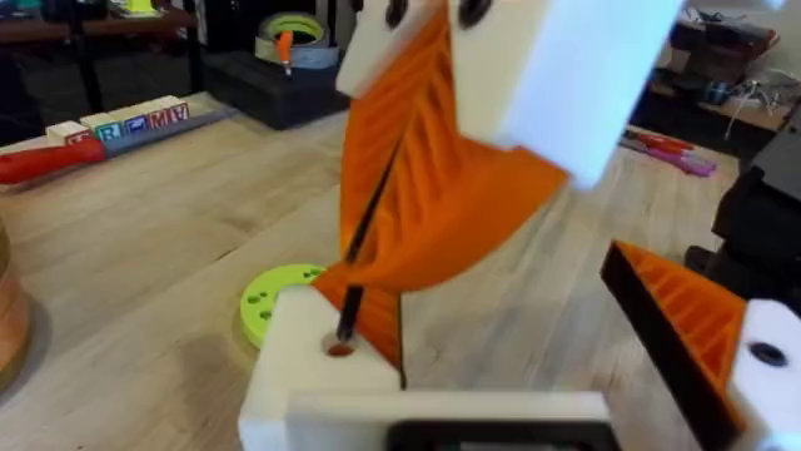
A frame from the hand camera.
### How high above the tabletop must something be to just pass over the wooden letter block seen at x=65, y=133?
2.8cm

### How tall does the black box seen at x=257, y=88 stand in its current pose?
6.1cm

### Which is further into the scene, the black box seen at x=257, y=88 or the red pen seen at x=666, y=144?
the red pen

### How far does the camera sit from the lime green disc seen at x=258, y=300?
35.4cm

